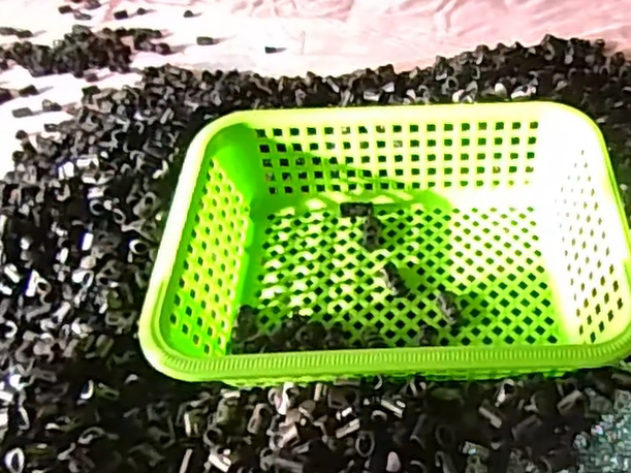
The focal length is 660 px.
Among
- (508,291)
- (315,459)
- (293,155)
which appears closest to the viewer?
(315,459)

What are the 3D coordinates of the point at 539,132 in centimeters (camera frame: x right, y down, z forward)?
(17.4, -8.1, 48.8)

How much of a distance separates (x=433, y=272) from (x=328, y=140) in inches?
5.15

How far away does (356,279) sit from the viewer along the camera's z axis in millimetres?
498

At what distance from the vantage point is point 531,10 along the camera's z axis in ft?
2.84

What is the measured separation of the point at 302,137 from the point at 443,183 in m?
0.12

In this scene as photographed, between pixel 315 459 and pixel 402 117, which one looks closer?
pixel 315 459

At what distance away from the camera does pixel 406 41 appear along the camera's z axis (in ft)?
2.79

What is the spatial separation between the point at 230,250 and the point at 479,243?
190 millimetres

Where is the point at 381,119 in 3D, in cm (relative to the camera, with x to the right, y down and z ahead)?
(5.2, -9.0, 50.4)

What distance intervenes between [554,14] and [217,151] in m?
0.57

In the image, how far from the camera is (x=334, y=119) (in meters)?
0.51

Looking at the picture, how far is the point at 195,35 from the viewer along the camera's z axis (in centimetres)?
93.3

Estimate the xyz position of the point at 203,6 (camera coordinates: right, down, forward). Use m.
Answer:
(-0.160, -0.342, 1.010)

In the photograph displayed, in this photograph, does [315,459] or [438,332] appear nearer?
[315,459]

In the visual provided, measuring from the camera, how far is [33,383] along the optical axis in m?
0.46

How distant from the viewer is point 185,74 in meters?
0.84

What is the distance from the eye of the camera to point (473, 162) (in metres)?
0.51

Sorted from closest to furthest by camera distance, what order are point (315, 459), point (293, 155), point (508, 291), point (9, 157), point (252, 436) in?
point (315, 459) → point (252, 436) → point (508, 291) → point (293, 155) → point (9, 157)

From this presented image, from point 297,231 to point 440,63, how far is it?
0.23 meters

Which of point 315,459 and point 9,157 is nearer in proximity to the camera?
point 315,459

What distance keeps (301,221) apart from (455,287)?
5.55 inches

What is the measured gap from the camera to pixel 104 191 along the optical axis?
0.55 m
